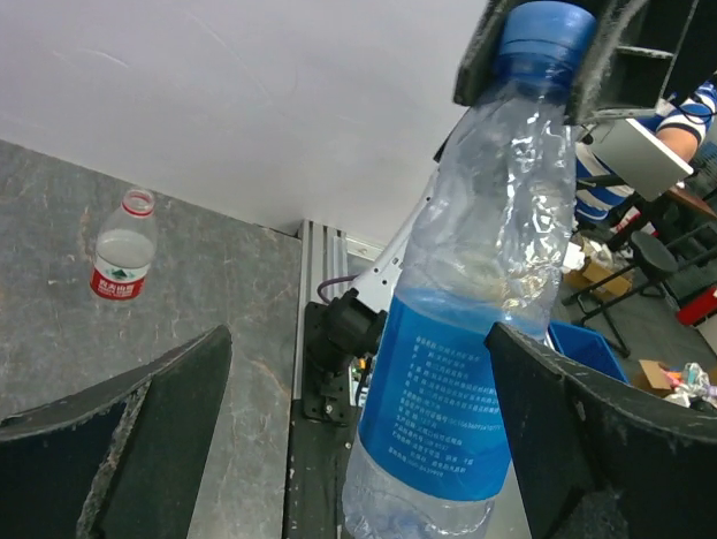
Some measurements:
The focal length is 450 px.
Please report the distance between the lens and point x=374, y=153. Answer in centimeters. Answer: 79
point x=443, y=129 further from lens than point x=576, y=37
Answer yes or no. Answer: Yes.
Determine whether point x=222, y=465 is located at a distance greater than 75 cm from the camera. Answer yes or no. Answer: No.
Could you check if point x=604, y=74 is closer to the camera than 7.7 cm? Answer yes or no. Answer: No.
